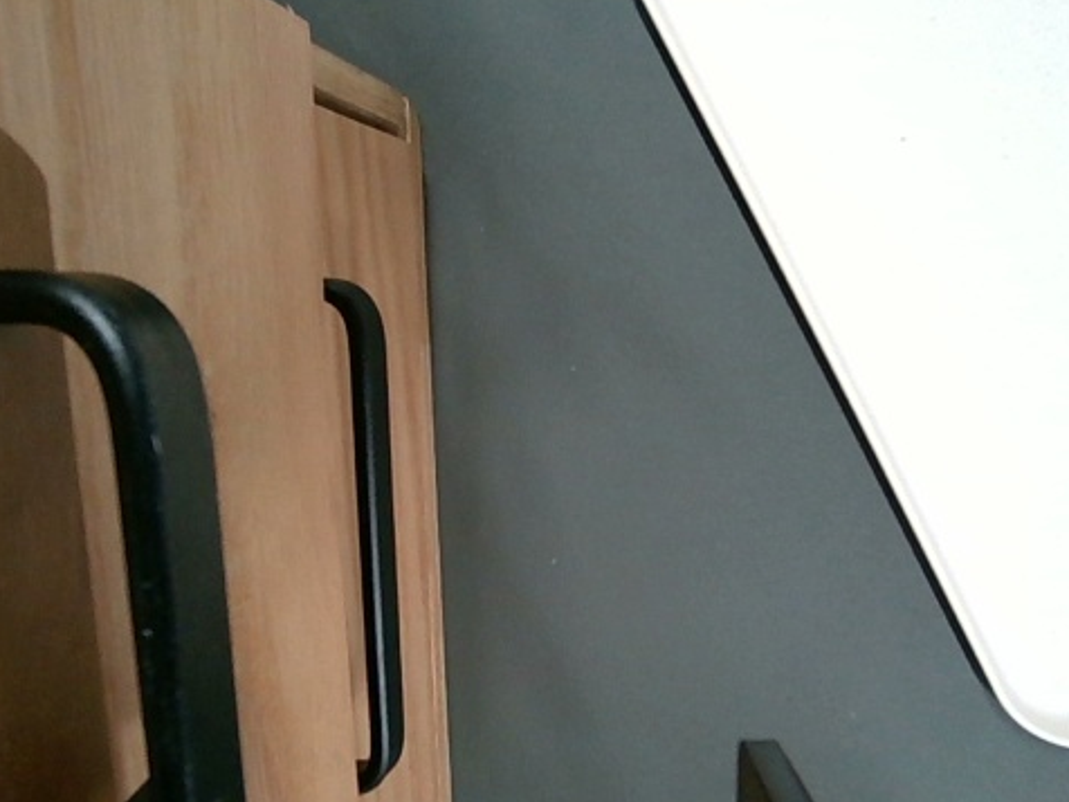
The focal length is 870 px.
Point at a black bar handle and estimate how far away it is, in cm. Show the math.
Position in the image: (360, 313)
Edges: (352, 284), (386, 773)
Size in the image = √((386 - 352)² + (773 - 284)²) = 490 px
Real size ≈ 15.8 cm
Depth = focal length × real size / size in the image = 870 × 15.8 / 490 = 28.1 cm
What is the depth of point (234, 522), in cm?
18.9
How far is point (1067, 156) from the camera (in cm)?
31.1
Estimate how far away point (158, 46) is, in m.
0.176
